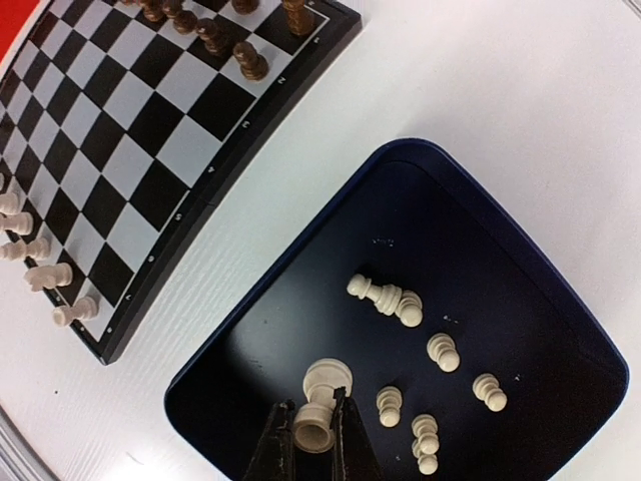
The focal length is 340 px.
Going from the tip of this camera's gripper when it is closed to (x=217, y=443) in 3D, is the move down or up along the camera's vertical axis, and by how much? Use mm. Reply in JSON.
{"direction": "down", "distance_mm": 56}

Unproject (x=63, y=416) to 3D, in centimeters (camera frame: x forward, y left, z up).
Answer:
(23.2, 23.1, -16.2)

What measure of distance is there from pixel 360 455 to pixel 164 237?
6.53 inches

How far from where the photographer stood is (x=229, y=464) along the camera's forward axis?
0.151 m

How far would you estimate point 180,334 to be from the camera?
0.208 metres

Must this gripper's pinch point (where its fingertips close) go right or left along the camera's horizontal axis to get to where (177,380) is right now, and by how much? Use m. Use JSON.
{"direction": "left", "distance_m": 0.064}

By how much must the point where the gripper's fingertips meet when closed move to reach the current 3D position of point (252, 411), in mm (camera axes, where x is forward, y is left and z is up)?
(104, 38, -55)

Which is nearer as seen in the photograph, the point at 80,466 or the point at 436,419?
the point at 436,419

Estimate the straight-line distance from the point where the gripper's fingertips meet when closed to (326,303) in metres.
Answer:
0.101

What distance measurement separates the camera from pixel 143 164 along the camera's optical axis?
190 mm

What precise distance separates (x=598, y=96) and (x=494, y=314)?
0.544 ft

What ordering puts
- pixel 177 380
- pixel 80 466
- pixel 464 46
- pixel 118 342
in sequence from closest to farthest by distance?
1. pixel 177 380
2. pixel 464 46
3. pixel 118 342
4. pixel 80 466

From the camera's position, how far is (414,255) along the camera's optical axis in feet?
0.605

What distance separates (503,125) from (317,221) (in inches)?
5.16

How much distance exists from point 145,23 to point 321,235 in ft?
0.627

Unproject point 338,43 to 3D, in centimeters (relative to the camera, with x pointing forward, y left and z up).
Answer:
(17.4, -1.4, 11.2)

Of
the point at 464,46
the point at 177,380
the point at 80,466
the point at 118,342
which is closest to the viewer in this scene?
the point at 177,380

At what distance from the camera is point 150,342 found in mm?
211

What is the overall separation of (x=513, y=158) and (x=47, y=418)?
1.453ft

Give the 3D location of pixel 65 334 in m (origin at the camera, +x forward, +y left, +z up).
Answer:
(0.224, 0.202, -0.076)

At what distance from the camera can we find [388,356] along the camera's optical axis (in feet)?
0.619

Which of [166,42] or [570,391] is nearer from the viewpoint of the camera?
[570,391]

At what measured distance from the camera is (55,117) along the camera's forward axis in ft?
0.658

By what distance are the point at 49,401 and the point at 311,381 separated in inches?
11.81

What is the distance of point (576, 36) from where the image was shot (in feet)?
0.532

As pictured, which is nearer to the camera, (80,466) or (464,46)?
(464,46)

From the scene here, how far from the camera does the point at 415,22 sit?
179 mm
